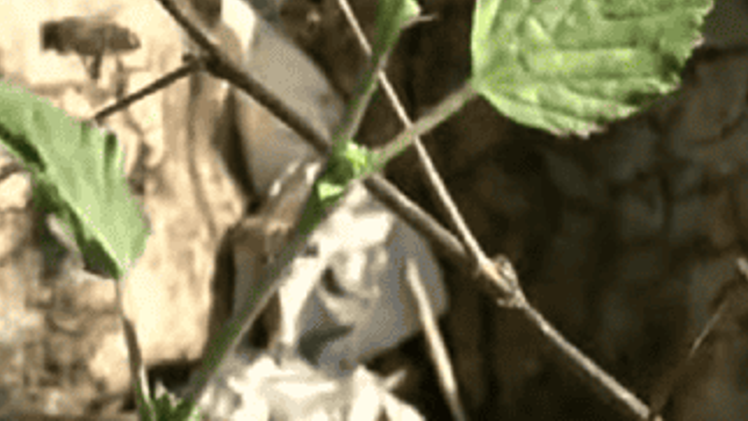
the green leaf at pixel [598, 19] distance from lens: 15.3 inches
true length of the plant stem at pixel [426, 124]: 0.6 inches
